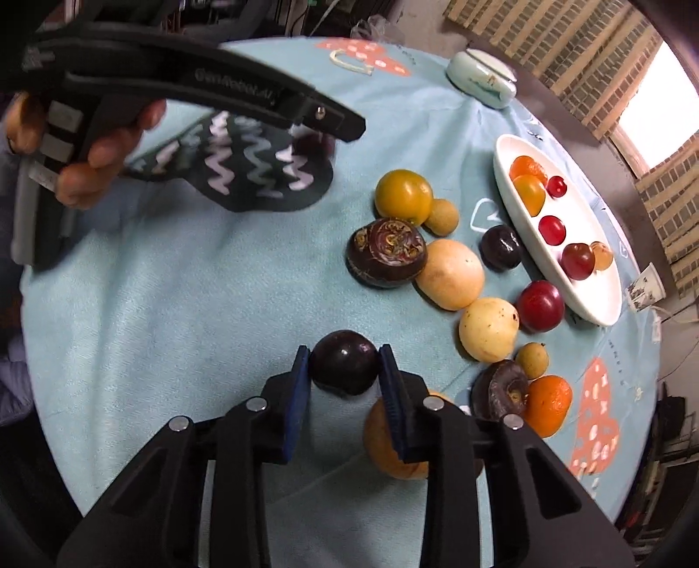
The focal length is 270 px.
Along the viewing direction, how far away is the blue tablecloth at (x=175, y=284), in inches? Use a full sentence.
The blue tablecloth at (x=175, y=284) lies at roughly 4.7 in from the camera.
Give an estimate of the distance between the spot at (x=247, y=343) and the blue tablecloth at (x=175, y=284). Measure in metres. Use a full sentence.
The spot at (x=247, y=343) and the blue tablecloth at (x=175, y=284) are 0.050 m apart.
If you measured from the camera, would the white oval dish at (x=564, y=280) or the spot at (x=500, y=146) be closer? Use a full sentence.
Between the spot at (x=500, y=146) and the white oval dish at (x=564, y=280), the nearer to the camera turns out to be the white oval dish at (x=564, y=280).
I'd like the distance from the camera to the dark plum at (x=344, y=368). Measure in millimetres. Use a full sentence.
The dark plum at (x=344, y=368) appears at a camera distance of 109 mm.
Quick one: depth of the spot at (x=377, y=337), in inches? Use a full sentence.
The camera sees the spot at (x=377, y=337) at a depth of 5.5 in.
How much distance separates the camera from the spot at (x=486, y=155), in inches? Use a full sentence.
From where the picture was taken, the spot at (x=486, y=155) is about 10.2 in away.
